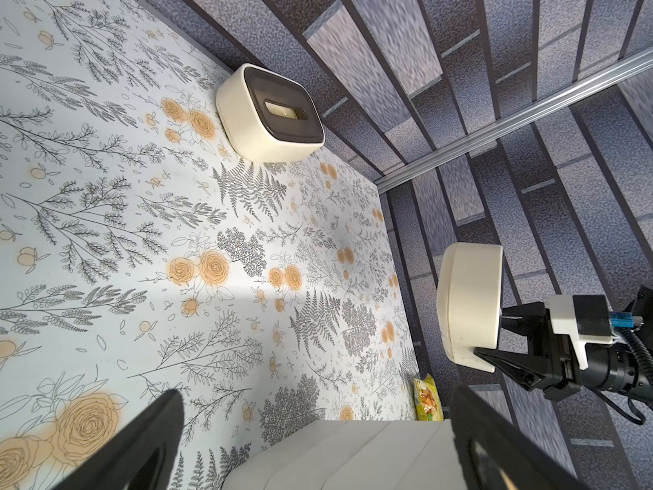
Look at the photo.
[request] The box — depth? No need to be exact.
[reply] 34 centimetres from the camera.
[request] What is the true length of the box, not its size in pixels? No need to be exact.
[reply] It's 17 centimetres long.
